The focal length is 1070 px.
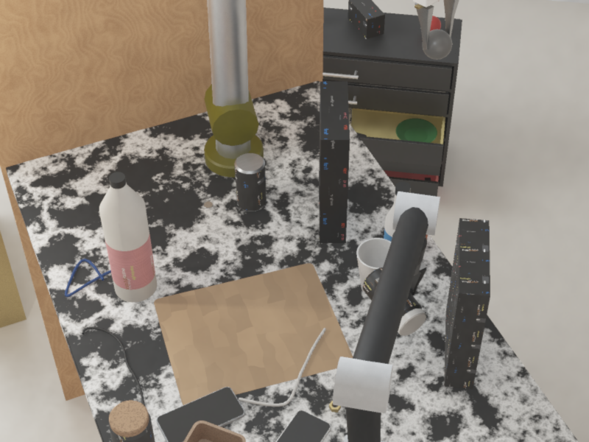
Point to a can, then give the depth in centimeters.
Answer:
[250,182], 230.3 centimeters

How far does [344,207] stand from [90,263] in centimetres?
55.2

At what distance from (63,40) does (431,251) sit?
917mm

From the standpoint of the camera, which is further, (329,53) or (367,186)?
(329,53)

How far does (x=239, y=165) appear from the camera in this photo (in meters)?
2.299

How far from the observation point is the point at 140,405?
1.855 metres

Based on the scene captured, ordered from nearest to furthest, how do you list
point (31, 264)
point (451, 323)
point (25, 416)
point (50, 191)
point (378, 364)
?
point (378, 364) → point (451, 323) → point (50, 191) → point (31, 264) → point (25, 416)

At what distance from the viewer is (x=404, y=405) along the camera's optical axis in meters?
2.009

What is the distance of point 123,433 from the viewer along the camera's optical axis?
181.9cm

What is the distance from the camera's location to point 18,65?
231.2 cm

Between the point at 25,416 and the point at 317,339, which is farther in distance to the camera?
the point at 25,416

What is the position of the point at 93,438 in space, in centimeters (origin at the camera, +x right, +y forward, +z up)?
(-57.4, 305.3, -62.3)

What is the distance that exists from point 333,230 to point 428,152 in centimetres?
127.5

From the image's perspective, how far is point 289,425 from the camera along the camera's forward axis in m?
1.970

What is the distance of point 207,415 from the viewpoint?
6.520 ft

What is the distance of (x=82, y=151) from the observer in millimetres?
2517

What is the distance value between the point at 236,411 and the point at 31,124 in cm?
87.3

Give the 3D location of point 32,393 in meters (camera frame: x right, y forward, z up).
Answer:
(-0.776, 3.165, -0.510)
